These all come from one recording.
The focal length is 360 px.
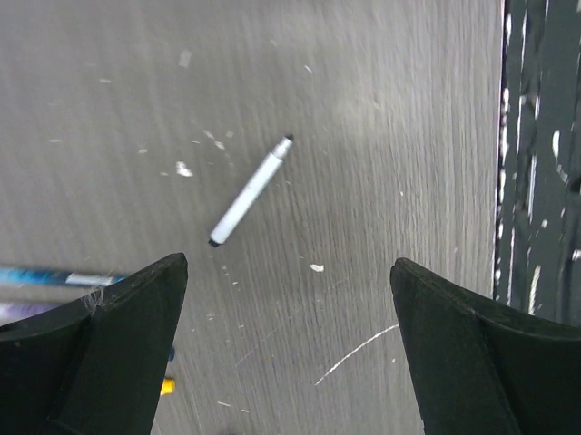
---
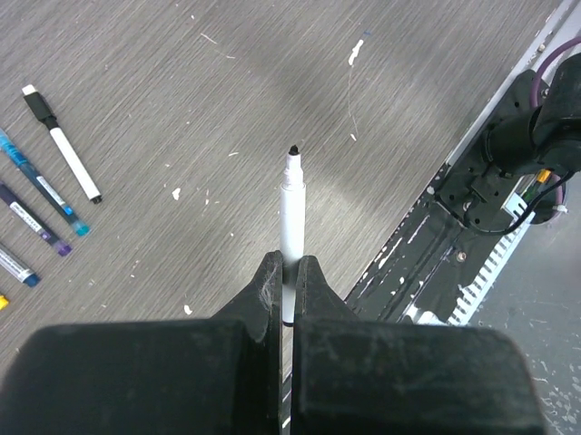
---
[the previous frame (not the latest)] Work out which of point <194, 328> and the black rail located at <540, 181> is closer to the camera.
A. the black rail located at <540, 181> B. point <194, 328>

A

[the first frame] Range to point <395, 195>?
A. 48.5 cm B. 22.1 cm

B

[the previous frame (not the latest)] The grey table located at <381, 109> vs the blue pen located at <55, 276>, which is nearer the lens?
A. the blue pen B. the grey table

B

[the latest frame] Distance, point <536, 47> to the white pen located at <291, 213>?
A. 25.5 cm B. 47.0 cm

B

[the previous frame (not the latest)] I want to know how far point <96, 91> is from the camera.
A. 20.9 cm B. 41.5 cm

A

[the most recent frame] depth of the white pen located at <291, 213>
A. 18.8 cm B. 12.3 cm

B

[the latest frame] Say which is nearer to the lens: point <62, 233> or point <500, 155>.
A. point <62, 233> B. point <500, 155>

A

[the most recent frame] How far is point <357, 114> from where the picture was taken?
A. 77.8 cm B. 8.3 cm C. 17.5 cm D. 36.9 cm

D

